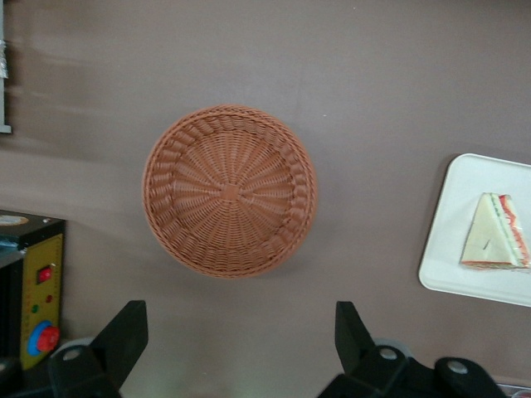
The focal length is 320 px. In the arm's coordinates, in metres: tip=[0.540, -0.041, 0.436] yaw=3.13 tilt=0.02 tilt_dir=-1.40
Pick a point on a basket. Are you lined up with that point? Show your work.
Basket: pixel (231, 190)
Where the gripper would land: (260, 198)
Error right in the picture: about -0.053 m
Error up in the picture: about 0.016 m
Picture right, in the arm's axes = (cos(yaw), sin(yaw)) = (cos(3.13), sin(3.13)) = (-1.000, 0.012)
Picture up, in the arm's axes = (-sin(yaw), cos(yaw)) = (-0.012, -1.000)
Move = error right * picture right + error up * picture up = -0.053 * (-1.000, 0.012) + 0.016 * (-0.012, -1.000) = (0.053, -0.017) m
Goal = tip + move = (0.540, -0.041) + (0.053, -0.017) = (0.593, -0.058) m
Distance to move = sqrt(0.053^2 + (-0.017)^2) = 0.056 m
Lined up (within 0.02 m)? 0.056 >= 0.02, so no
